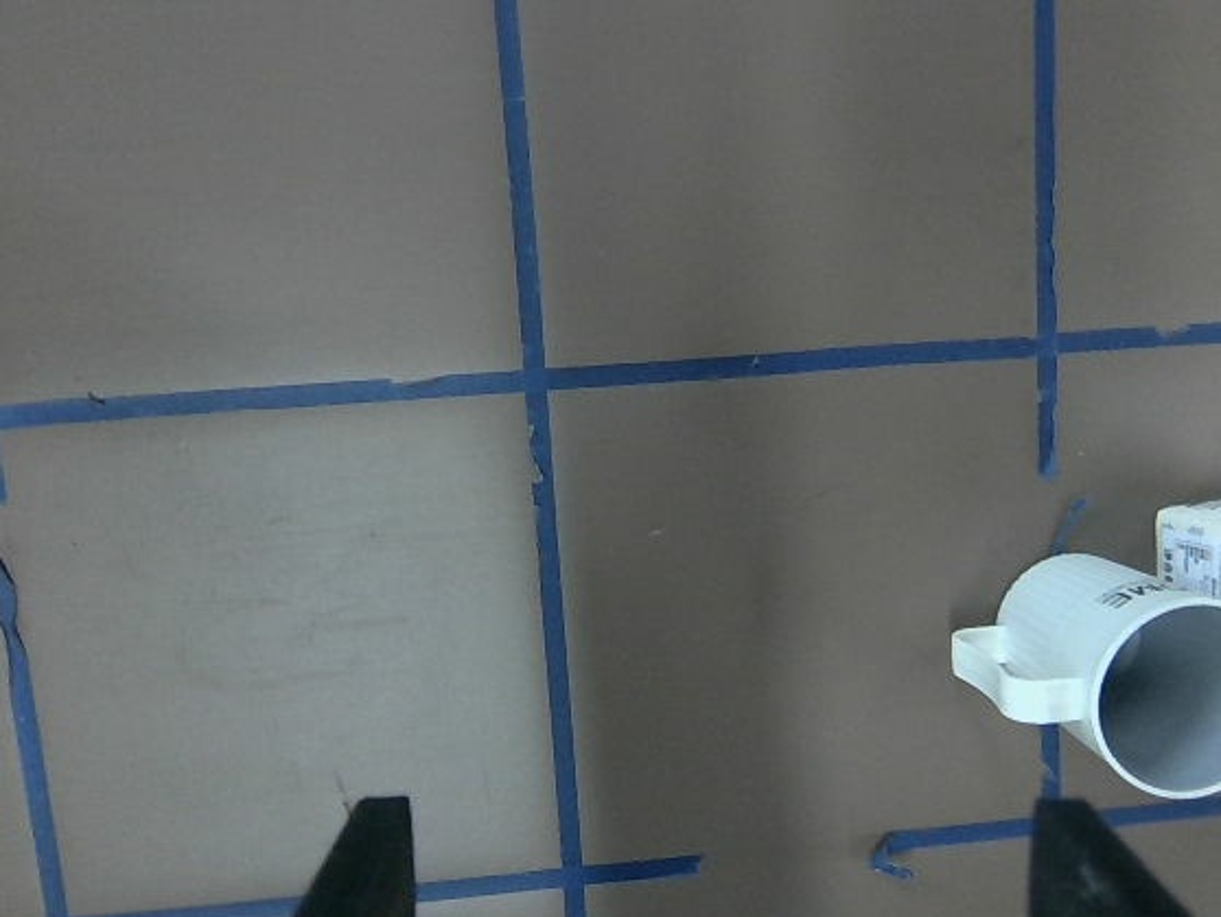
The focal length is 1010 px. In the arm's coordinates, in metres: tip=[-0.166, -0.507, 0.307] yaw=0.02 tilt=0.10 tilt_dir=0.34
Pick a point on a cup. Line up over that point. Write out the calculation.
Cup: pixel (1163, 675)
Where the gripper would land: (606, 529)
Error right in the picture: about 0.253 m
Error up in the picture: about -0.072 m
Picture right, in the arm's axes = (cos(yaw), sin(yaw)) = (cos(0.02), sin(0.02)) = (1.000, 0.020)
Picture up, in the arm's axes = (-sin(yaw), cos(yaw)) = (-0.020, 1.000)
Move = error right * picture right + error up * picture up = 0.253 * (1.000, 0.020) + (-0.072) * (-0.020, 1.000) = (0.254, -0.067) m
New position = tip + move = (-0.166, -0.507) + (0.254, -0.067) = (0.088, -0.574) m
Distance to move = sqrt(0.254^2 + (-0.067)^2) = 0.263 m
Lined up to begin with (within 0.02 m)? 0.263 >= 0.02, so no
